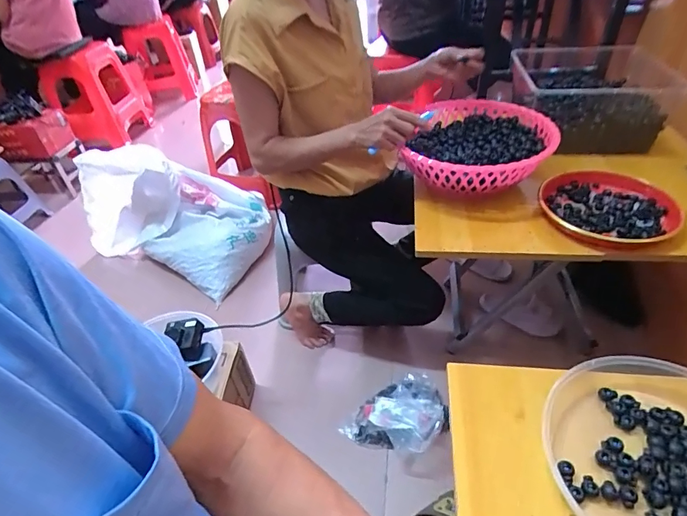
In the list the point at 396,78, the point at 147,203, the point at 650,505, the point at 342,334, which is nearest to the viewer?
the point at 650,505

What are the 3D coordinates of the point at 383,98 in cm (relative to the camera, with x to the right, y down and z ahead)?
(11.1, -44.1, 116.5)

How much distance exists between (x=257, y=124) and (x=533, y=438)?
27.41 inches

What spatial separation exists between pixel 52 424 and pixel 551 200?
0.813m

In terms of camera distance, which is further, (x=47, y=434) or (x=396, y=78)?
(x=396, y=78)

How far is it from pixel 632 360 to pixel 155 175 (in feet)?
4.610

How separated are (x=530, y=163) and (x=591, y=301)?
2.540ft

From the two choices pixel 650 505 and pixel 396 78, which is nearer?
pixel 650 505

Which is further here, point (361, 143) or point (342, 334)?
point (342, 334)

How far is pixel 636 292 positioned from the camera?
47.36 inches

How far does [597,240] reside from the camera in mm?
686

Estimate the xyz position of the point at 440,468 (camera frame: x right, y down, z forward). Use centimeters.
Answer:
(21.0, 45.5, 91.3)

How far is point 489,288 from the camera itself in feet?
4.753

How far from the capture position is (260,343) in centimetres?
127.3

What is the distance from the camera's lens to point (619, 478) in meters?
0.413

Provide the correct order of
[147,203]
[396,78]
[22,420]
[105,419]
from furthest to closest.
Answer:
[147,203], [396,78], [105,419], [22,420]

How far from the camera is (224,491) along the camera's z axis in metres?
0.361

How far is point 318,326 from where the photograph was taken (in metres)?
1.258

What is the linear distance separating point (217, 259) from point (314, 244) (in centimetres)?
48.3

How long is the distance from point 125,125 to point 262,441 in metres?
2.523

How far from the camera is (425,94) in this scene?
1.716 meters

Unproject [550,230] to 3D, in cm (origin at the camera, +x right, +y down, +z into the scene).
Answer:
(36.5, -4.8, 74.4)

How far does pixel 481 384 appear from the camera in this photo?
0.522 meters
